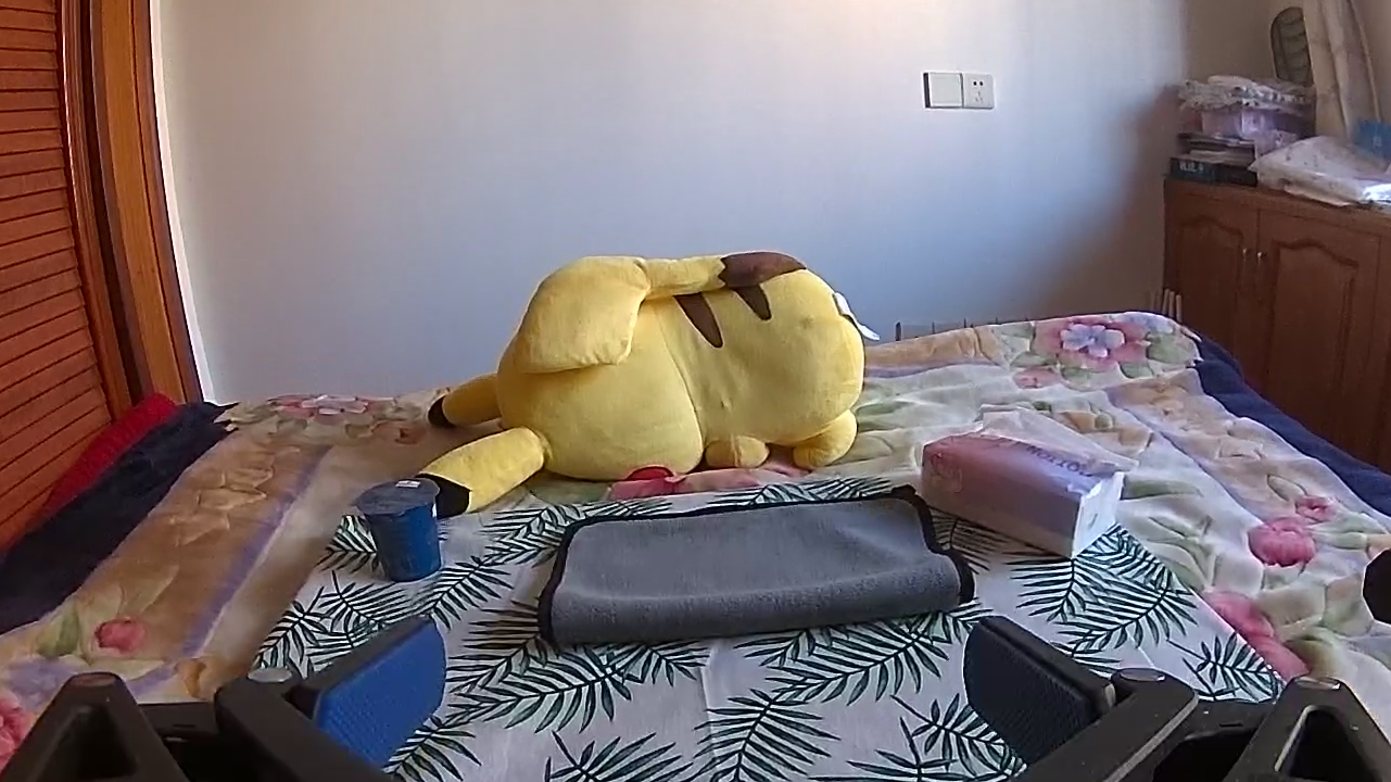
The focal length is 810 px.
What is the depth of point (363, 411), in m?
1.012
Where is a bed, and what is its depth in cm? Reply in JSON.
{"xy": [1236, 446], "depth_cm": 76.4}
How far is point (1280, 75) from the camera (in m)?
1.587
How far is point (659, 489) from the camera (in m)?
0.763
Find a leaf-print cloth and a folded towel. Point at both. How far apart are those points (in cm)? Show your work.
Leaf-print cloth: pixel (704, 729), depth ≈ 42.8 cm
Folded towel: pixel (753, 588), depth ≈ 53.2 cm
Offset in the image plane ≈ 6.9 cm
Depth offset = 53.2 - 42.8 = 10.4 cm
Distance = sqrt(offset in the image plane^2 + depth offset^2) = sqrt(6.9^2 + 10.4^2) = 12.5 cm
